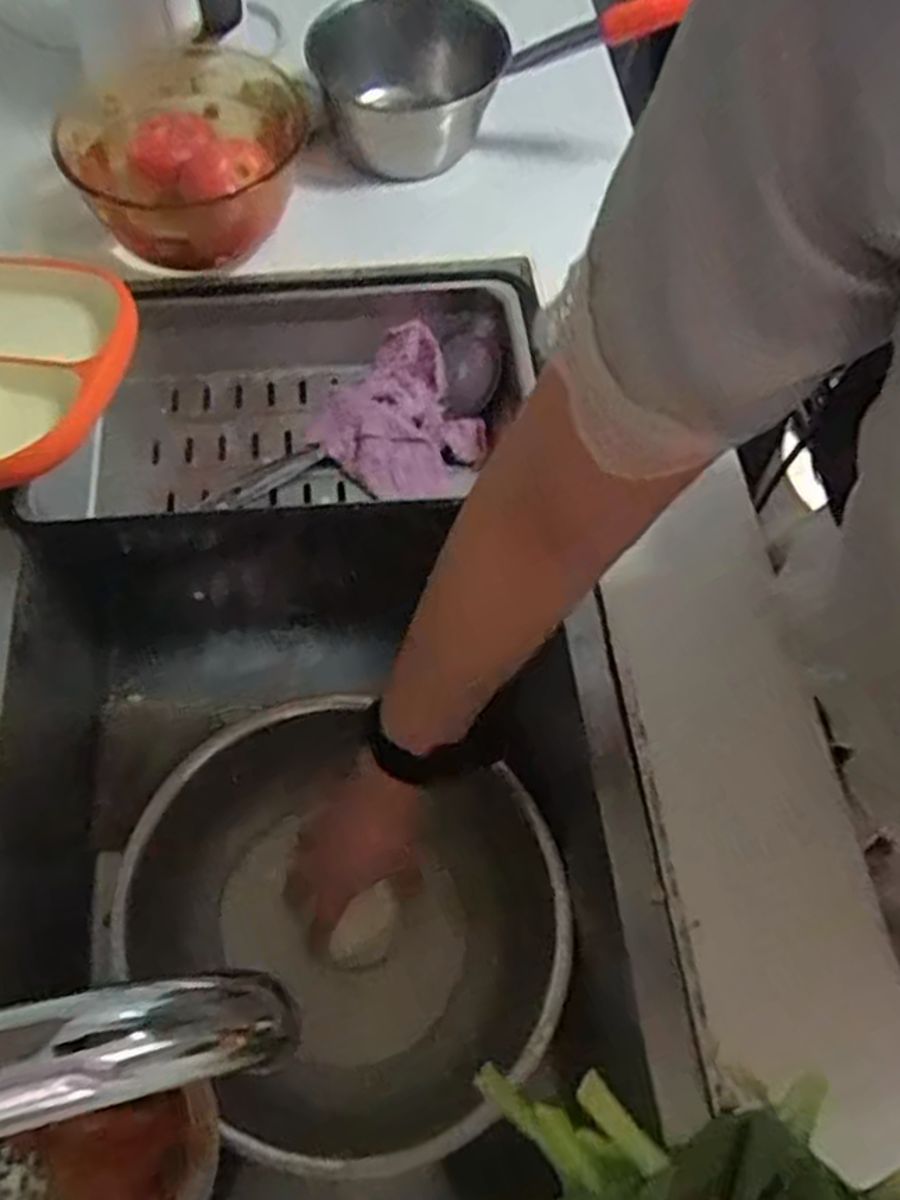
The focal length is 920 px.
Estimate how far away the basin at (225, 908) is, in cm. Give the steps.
Edge pixels: (341, 695), (341, 1180)
True size ≈ 33.0 cm
Size in pixels = 1180 - 695 = 485 px
Distance = focal length * true size / size in pixels = 920 * 33.0 / 485 = 62.6 cm
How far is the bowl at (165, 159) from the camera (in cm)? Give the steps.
Edge pixels: (51, 142), (308, 142)
True size ≈ 19.6 cm
Size in pixels = 308 - 51 = 257 px
Distance = focal length * true size / size in pixels = 920 * 19.6 / 257 = 70.2 cm
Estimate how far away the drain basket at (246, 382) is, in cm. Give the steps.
Edge pixels: (15, 508), (533, 293)
True size ≈ 42.5 cm
Size in pixels = sqrt((533 - 15)^2 + (508 - 293)^2) = 561 px
Distance = focal length * true size / size in pixels = 920 * 42.5 / 561 = 69.7 cm
